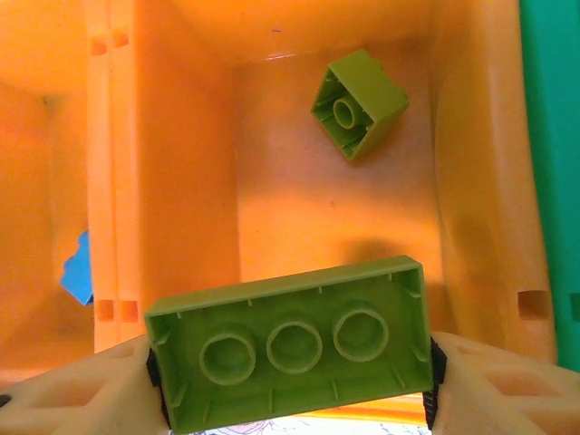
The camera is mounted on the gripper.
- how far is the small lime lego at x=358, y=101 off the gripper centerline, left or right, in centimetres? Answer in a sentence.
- With respect to the gripper tips, the lateral displacement of the small lime lego at x=358, y=101 is 2.5 centimetres right.
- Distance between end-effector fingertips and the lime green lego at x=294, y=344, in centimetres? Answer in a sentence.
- From the fingertips, the distance to the lime green lego at x=294, y=344 comes to 1.3 centimetres.
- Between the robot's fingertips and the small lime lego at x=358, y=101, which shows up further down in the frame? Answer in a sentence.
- In the frame, the robot's fingertips appear further down.
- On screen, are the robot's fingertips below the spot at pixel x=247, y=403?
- No.
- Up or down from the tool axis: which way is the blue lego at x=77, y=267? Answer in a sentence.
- For pointing at the blue lego at x=77, y=267, the required vertical shift in the gripper's frame is down.
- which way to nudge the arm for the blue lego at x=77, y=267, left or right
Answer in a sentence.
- To center on the blue lego at x=77, y=267, the arm must translate left.
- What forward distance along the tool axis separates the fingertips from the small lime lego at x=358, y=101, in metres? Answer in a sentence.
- The small lime lego at x=358, y=101 lies ahead of the gripper tips, along the gripper axis, by 0.076 metres.
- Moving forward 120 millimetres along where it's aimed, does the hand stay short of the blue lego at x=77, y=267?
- No
